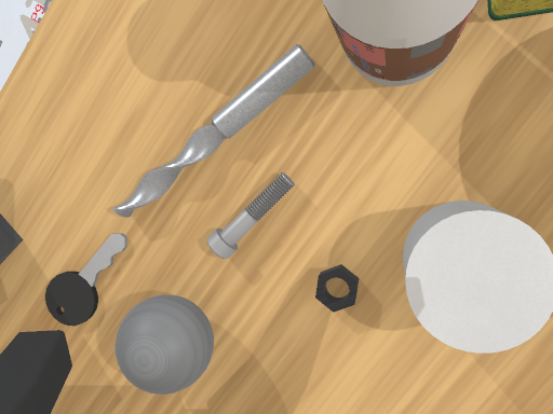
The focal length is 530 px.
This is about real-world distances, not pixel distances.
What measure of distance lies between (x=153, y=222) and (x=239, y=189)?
1.68 inches

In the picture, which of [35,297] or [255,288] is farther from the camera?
[35,297]

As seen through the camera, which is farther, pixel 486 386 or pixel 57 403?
pixel 57 403

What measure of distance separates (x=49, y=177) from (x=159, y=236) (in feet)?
0.198

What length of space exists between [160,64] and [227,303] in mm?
109

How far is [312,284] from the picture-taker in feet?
0.741

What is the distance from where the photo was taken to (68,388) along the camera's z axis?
25.5 cm

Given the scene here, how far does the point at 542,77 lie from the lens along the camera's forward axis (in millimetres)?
201

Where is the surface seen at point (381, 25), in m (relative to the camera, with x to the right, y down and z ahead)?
(0.025, -0.043, 0.127)

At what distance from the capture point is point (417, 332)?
21.8cm

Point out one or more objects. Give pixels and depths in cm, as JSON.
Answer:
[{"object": "ball", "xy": [164, 344], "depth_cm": 20.2}, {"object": "key", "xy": [81, 285], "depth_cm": 24.5}, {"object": "nut", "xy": [328, 298], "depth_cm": 21.9}, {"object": "cylinder", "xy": [477, 277], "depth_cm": 16.9}, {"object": "bolt", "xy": [248, 218], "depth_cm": 21.9}]

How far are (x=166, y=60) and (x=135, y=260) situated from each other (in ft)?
0.295

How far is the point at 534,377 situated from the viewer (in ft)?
0.690

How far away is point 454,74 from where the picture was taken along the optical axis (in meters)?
0.207

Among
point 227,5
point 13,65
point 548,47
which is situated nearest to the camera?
point 548,47

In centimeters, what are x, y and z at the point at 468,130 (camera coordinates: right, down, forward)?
(7.5, -3.0, 20.8)

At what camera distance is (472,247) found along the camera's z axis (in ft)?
0.554

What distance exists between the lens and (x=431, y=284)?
172 mm
